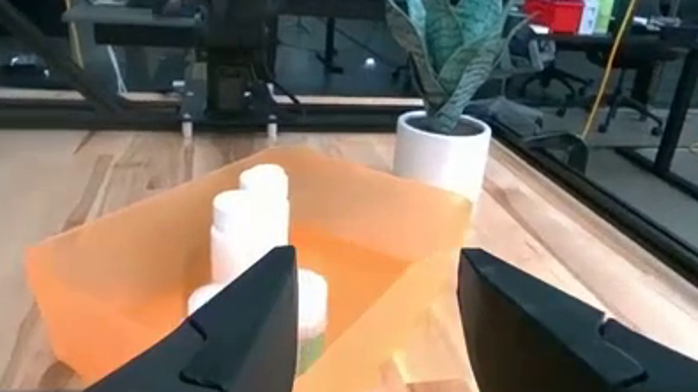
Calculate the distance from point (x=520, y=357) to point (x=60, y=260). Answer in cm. Around 31.9 centimeters.
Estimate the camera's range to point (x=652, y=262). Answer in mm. Roughly 501 millimeters.
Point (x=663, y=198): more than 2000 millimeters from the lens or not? yes
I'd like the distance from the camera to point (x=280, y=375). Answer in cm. Point (x=280, y=375) sits about 8.6 centimeters away.
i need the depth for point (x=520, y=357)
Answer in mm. That's 80 millimeters.
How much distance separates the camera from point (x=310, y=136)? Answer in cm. Point (x=310, y=136) sits about 73.4 centimeters away.
